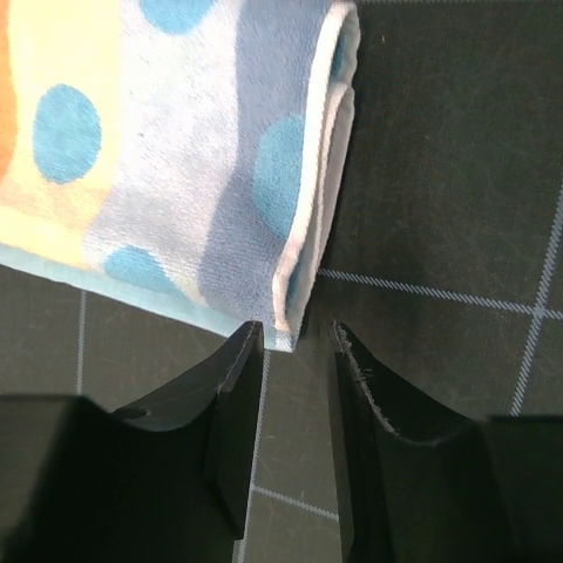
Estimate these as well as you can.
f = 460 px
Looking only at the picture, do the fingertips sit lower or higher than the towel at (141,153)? lower
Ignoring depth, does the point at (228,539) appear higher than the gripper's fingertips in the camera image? no
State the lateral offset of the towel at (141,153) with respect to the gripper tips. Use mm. 66 left
